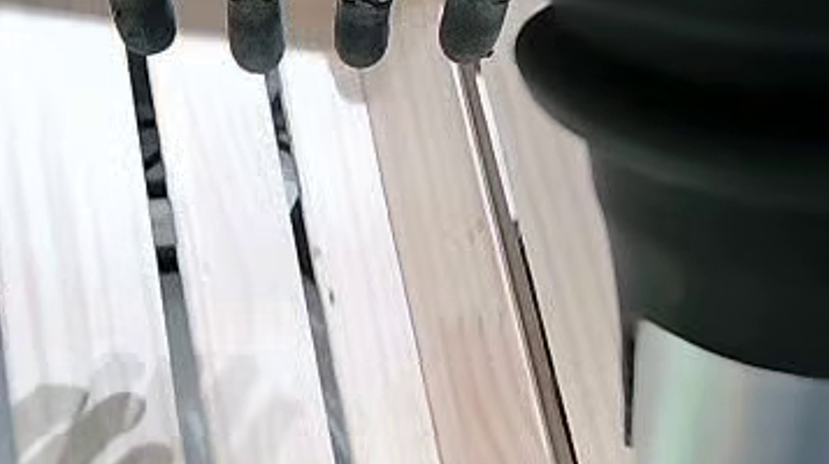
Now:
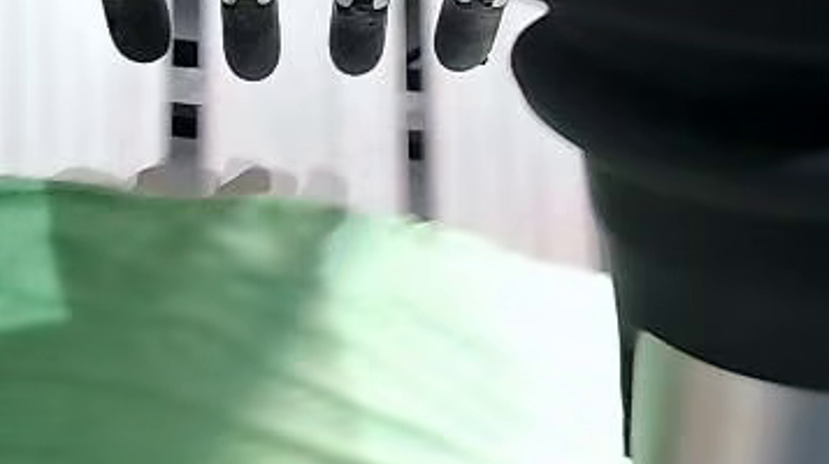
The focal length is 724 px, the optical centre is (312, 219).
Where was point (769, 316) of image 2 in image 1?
on the gripper
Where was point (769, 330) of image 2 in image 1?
on the gripper
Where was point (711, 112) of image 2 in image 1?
on the gripper
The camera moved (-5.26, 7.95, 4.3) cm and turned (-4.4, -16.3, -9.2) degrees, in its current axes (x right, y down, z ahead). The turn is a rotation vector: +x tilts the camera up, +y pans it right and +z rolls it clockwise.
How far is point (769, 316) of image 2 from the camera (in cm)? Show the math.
Match in image 1: it moves with the camera, so can't triangulate
Estimated depth ≈ 6.9 cm
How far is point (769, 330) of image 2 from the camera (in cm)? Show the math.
Match in image 1: it moves with the camera, so can't triangulate
Estimated depth ≈ 6.9 cm
